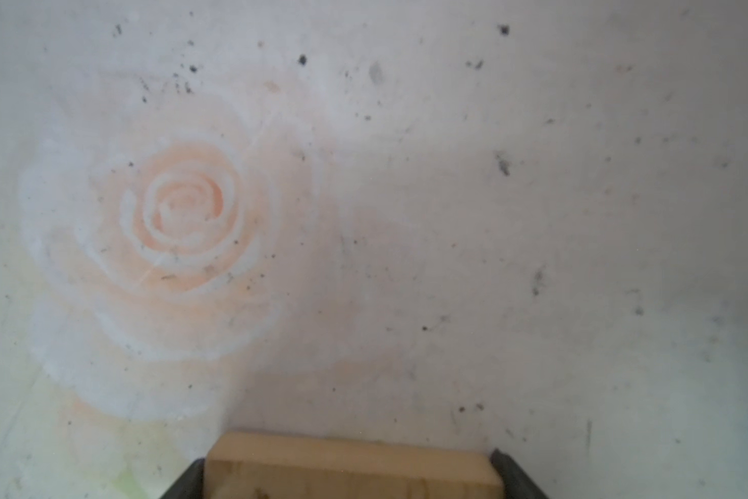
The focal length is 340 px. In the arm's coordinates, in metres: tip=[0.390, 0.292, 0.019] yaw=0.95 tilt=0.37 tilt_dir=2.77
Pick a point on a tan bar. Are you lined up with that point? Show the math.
Tan bar: at (351, 486)
Going straight down, the gripper lands at: (346, 478)
Offset right in the picture ≈ 0.002 m
Offset up in the picture ≈ 0.005 m, after correcting for the viewing angle (in raw pixels, the point is below the landing spot)
Picture right, in the arm's axes = (cos(yaw), sin(yaw)) = (cos(0.95), sin(0.95)) = (0.582, 0.813)
Picture up, in the arm's axes = (-sin(yaw), cos(yaw)) = (-0.813, 0.582)
Move = offset right · picture right + offset up · picture up = 0.002 · (0.582, 0.813) + 0.005 · (-0.813, 0.582) = (-0.003, 0.005) m
Goal = tip + move = (0.390, 0.292) + (-0.003, 0.005) = (0.387, 0.297) m
Length of the move = √((-0.003)² + 0.005²) = 0.006 m
Lined up (within 0.02 m)? 0.006 < 0.02, so yes
